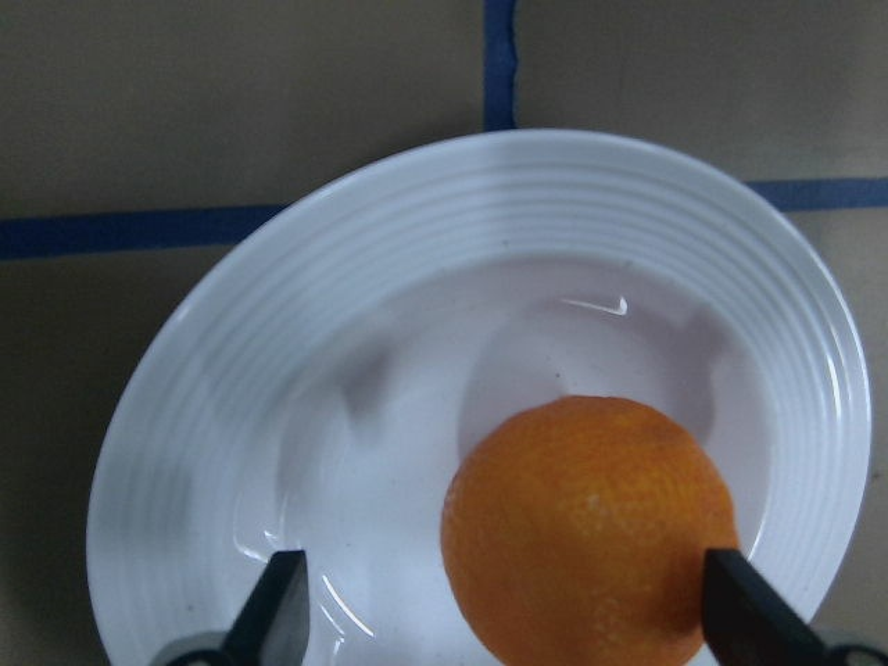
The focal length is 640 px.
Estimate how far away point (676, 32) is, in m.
0.17
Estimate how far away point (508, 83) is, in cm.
17.0
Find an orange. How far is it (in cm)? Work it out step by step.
Position in the image: (587, 509)
Edge pixels: (441, 531), (734, 531)
Span in the image = 734 - 441 = 293 px
Real span: about 6.9 cm
Distance = focal length * real span / span in the image = 640 * 6.9 / 293 = 15.1 cm
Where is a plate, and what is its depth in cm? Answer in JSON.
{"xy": [469, 280], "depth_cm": 15.9}
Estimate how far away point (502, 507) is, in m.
0.15
